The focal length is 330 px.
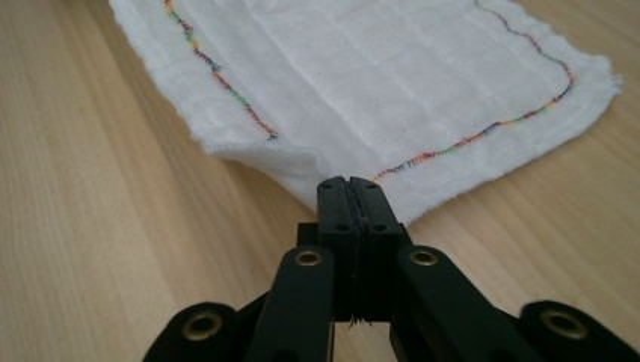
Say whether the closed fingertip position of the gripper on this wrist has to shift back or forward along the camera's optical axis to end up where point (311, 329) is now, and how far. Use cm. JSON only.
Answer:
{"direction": "back", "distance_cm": 6.1}

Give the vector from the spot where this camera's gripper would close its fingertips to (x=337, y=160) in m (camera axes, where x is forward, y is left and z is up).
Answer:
(0.069, -0.001, 0.018)

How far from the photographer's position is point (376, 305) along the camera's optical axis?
7.7 centimetres

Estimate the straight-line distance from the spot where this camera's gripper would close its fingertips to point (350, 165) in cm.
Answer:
7.0

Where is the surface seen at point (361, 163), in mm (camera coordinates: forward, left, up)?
(182, -23, 9)

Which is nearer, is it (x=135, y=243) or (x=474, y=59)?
(x=135, y=243)

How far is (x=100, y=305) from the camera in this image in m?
0.135

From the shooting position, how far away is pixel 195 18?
8.22 inches

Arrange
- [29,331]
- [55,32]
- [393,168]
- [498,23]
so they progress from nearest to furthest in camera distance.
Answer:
[29,331], [393,168], [55,32], [498,23]

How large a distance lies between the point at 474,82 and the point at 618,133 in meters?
0.095

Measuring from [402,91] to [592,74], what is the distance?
146 millimetres

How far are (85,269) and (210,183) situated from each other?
65 mm

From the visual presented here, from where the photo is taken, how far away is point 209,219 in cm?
15.8

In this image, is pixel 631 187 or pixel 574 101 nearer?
pixel 631 187

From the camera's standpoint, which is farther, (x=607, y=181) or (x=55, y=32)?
(x=55, y=32)

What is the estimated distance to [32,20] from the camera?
0.215 meters

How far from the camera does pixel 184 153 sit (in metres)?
0.175

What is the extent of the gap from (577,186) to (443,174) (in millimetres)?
80

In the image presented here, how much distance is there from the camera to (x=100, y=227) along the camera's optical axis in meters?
0.151

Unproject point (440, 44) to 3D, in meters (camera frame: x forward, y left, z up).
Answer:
(0.238, -0.088, 0.100)

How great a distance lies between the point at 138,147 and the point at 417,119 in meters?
0.159

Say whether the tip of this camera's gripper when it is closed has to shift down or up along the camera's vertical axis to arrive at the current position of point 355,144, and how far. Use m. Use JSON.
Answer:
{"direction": "up", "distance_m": 0.027}

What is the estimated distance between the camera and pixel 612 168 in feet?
0.641

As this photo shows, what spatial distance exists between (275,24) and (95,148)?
0.139m

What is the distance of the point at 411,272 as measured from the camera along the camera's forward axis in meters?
0.065

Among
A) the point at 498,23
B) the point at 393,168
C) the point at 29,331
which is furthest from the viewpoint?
the point at 498,23

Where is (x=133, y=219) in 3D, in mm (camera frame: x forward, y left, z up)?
(155, 88, -18)
